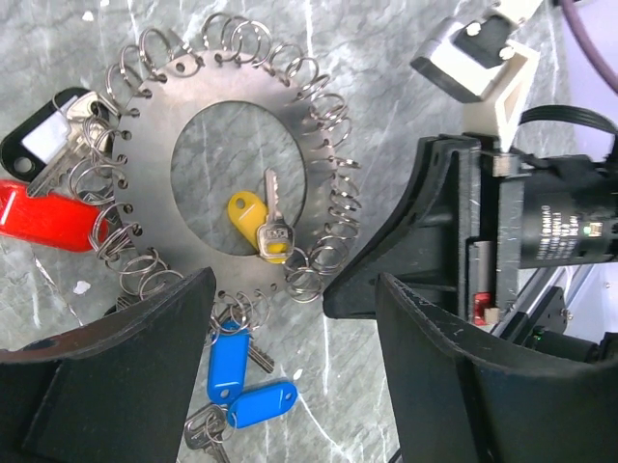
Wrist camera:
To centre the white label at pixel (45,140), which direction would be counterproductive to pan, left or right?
right
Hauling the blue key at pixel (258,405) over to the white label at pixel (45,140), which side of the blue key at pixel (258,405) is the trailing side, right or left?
right
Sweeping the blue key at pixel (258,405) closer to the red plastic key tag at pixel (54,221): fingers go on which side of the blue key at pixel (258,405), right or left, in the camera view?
right
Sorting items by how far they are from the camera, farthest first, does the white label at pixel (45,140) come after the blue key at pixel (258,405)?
yes
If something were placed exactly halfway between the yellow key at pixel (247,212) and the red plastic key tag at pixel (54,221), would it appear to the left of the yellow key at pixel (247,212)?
yes
